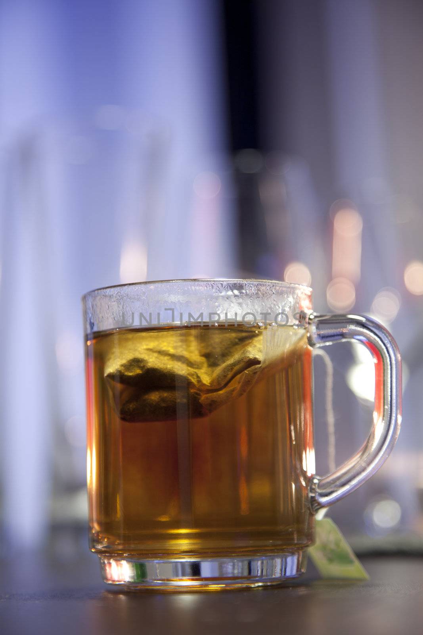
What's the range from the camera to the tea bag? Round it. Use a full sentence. In camera coordinates, the tea bag has a depth of 0.38 m.
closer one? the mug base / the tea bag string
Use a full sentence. In the depth comparison of the mug base and the tea bag string, the closer one is the mug base.
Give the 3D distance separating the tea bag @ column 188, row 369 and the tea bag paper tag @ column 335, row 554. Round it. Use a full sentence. Going straight from the tea bag @ column 188, row 369 to the tea bag paper tag @ column 335, row 554 covers 0.09 m.
